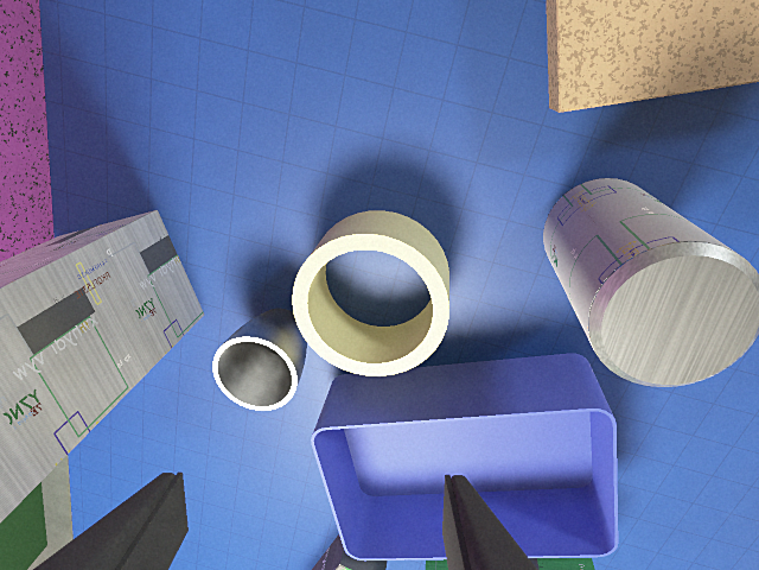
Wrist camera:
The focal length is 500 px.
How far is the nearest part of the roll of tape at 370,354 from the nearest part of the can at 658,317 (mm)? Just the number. 61
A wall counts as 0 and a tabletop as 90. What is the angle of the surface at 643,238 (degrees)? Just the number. 0
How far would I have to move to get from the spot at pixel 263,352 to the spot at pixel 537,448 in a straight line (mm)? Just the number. 220
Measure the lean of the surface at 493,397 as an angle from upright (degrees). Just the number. 0
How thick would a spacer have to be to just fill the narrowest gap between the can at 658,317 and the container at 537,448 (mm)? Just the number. 56
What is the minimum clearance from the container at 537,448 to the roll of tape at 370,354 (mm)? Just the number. 27
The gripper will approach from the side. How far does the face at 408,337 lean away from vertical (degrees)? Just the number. 0
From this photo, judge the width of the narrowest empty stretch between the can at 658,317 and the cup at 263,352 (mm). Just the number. 165
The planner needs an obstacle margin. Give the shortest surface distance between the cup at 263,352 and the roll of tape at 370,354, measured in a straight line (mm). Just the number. 12
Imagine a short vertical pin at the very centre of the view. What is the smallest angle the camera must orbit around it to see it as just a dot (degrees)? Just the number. 25
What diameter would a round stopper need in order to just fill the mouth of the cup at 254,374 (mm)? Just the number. 49
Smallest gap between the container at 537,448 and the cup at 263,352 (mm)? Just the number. 26
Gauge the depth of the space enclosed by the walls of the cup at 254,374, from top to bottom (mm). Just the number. 51
